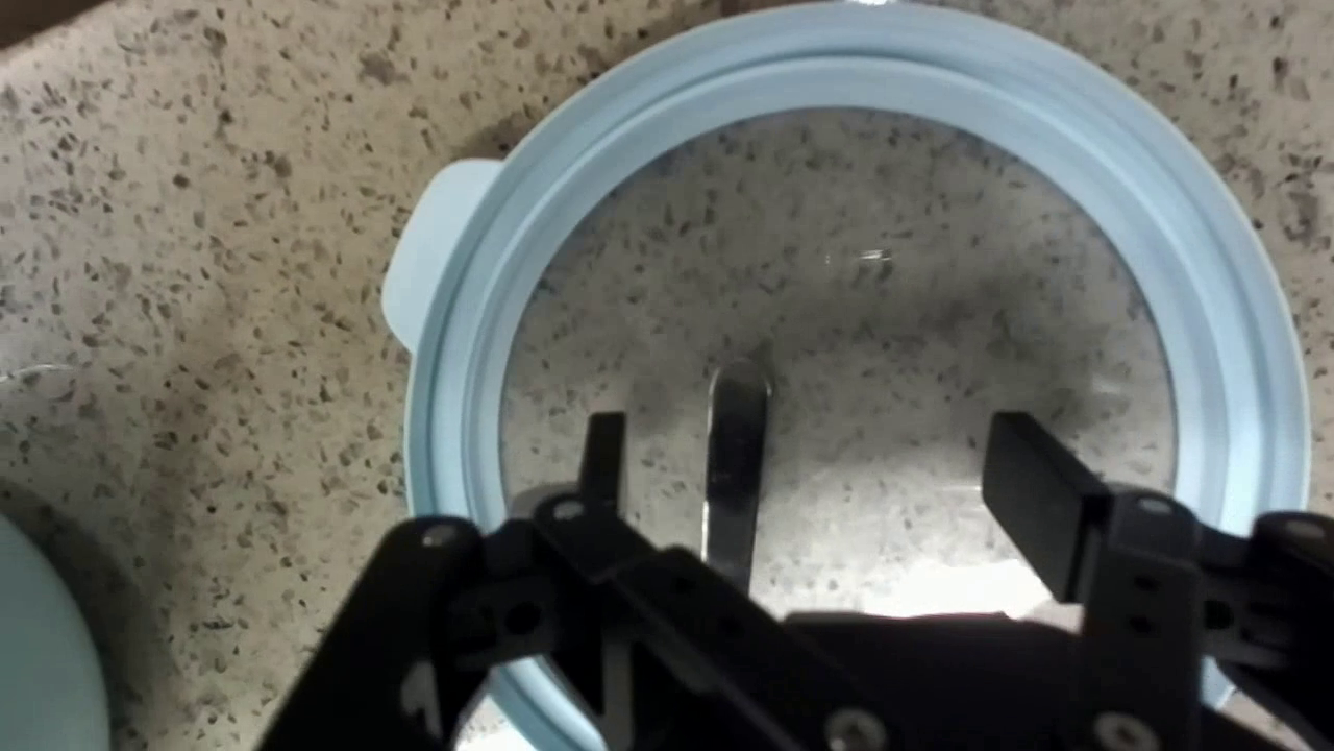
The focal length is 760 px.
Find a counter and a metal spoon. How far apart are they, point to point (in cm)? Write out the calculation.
Counter: pixel (229, 260), depth ~ 18.7 cm
Metal spoon: pixel (736, 470), depth ~ 17.9 cm
Difference across the image ~ 13.3 cm
Depth difference = 18.7 - 17.9 = 0.8 cm
Total distance = sqrt(difference across the image**2 + depth difference**2) = sqrt(13.3**2 + 0.8**2) = 13.3 cm
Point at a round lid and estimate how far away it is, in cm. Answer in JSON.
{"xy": [458, 413], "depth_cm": 17.6}
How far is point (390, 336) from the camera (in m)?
0.185
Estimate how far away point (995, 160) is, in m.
0.168
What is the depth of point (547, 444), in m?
0.183
